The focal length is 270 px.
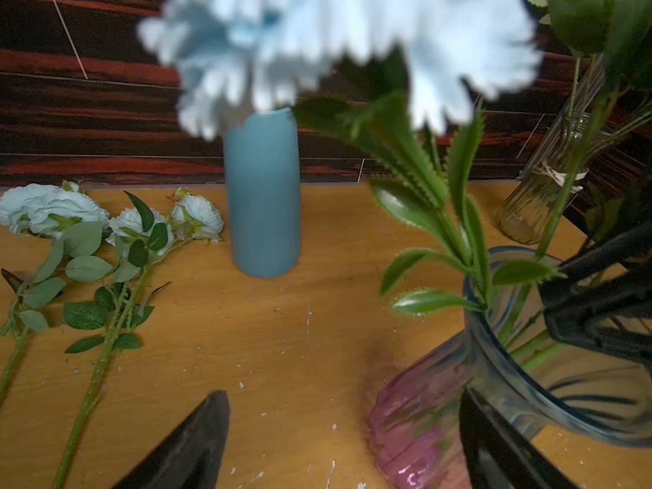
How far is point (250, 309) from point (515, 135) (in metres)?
0.71

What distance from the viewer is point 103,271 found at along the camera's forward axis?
353 mm

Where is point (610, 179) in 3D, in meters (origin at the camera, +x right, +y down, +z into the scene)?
(0.621, -0.133, 0.571)

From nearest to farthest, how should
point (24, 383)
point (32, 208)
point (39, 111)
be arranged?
point (24, 383)
point (32, 208)
point (39, 111)

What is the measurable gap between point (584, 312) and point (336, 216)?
41.0 cm

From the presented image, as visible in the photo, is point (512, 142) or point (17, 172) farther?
point (512, 142)

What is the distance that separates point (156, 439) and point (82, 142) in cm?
43.2

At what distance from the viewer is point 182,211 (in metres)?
0.39

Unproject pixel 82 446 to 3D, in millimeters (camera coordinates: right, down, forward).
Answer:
(-213, 165, 247)

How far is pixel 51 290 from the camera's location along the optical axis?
296 mm

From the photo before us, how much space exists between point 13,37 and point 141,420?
0.45 m

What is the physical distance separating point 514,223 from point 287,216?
1.473 ft

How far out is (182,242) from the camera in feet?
1.36

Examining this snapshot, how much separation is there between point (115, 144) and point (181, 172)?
97 millimetres

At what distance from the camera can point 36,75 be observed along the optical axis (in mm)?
380

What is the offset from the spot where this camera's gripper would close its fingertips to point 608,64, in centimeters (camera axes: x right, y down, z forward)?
(10.6, -11.7, 0.8)

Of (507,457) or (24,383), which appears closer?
(507,457)

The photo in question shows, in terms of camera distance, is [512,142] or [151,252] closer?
[151,252]

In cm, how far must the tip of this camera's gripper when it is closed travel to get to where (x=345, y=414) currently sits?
22.6

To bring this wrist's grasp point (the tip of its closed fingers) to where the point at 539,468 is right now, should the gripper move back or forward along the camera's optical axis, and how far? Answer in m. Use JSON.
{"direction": "back", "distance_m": 0.035}

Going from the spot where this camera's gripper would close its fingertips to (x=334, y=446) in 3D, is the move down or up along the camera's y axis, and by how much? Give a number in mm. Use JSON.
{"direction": "down", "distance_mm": 134}

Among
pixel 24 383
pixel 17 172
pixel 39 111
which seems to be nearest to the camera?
pixel 24 383

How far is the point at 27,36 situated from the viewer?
0.35 metres

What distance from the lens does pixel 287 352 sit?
0.33 m

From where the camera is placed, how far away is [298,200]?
0.35 m

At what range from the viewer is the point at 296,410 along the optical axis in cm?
28.4

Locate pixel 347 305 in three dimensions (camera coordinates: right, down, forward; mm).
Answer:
(32, 79, 380)
